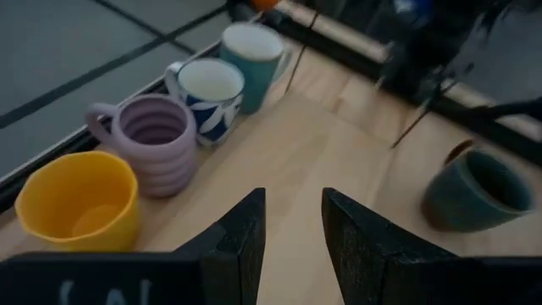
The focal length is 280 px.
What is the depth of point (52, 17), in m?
1.825
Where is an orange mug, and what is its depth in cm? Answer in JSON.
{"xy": [76, 203], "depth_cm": 28.3}
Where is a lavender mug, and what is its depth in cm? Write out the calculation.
Position in the image: (151, 138)
Edges: (125, 102), (189, 180)
Size in the image = sqrt((189 - 125)**2 + (180 - 102)**2) = 101 px
Real size ~ 11.4 cm
Depth = focal length * real size / size in the image = 280 * 11.4 / 101 = 31.6 cm
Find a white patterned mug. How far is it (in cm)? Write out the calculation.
Position in the image: (204, 80)
Edges: (192, 61), (230, 125)
Size in the image = sqrt((230 - 192)**2 + (125 - 61)**2) = 74 px
Real size ~ 9.4 cm
Depth = focal length * real size / size in the image = 280 * 9.4 / 74 = 35.6 cm
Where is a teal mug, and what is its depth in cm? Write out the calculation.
Position in the image: (252, 49)
Edges: (220, 47), (272, 81)
Size in the image = sqrt((272 - 220)**2 + (81 - 47)**2) = 62 px
Real size ~ 9.0 cm
Depth = focal length * real size / size in the image = 280 * 9.0 / 62 = 40.6 cm
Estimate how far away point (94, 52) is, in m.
1.716
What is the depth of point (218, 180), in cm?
33.6
